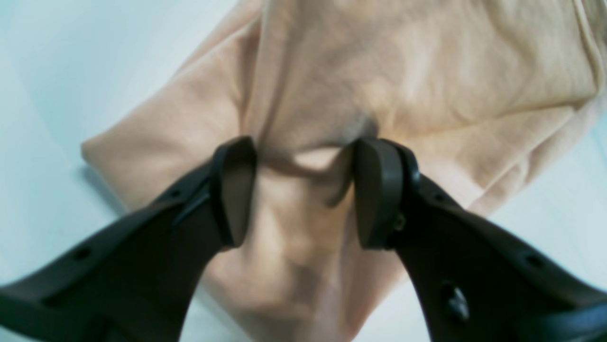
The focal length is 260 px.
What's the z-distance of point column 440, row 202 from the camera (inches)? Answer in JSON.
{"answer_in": 3.0}
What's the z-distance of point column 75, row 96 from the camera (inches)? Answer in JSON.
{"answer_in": 4.4}
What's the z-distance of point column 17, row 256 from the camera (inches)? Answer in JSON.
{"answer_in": 4.6}
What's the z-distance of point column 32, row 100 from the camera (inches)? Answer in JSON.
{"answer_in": 4.3}
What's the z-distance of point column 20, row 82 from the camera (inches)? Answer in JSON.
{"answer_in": 4.3}
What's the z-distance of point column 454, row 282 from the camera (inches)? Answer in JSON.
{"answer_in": 2.6}
